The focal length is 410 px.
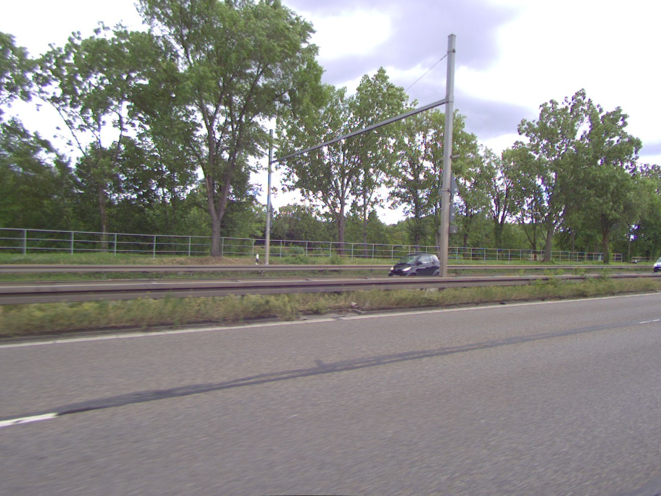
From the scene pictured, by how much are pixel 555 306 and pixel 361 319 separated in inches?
255

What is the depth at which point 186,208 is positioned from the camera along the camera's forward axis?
2841 cm

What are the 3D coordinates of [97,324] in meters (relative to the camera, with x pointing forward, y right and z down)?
(7.05, -4.14, 1.31)

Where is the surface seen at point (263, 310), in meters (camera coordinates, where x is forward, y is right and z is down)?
(8.88, -1.48, 1.32)

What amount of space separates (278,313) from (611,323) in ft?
24.1

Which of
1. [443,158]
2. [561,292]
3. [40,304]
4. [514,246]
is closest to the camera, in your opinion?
[40,304]

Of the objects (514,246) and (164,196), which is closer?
(164,196)

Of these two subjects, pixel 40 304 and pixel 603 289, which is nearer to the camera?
pixel 40 304

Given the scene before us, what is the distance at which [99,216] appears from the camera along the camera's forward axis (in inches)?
1091

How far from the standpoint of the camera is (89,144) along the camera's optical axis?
24.4 m

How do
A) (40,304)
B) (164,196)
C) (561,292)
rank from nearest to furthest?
(40,304) → (561,292) → (164,196)

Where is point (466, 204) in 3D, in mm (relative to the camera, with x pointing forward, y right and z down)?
(44280, 14469, -4487)

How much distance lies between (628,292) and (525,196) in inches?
1065

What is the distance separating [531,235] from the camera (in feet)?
180

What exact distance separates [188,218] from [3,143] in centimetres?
1108

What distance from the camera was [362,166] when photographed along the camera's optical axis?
35.1 metres

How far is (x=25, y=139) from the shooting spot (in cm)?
2639

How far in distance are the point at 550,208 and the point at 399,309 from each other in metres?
35.8

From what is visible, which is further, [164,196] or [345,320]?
[164,196]

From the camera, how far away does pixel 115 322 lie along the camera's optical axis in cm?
728

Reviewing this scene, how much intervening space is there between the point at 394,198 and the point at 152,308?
38518 mm

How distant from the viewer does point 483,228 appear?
52251 millimetres

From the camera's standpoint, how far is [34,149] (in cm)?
2414
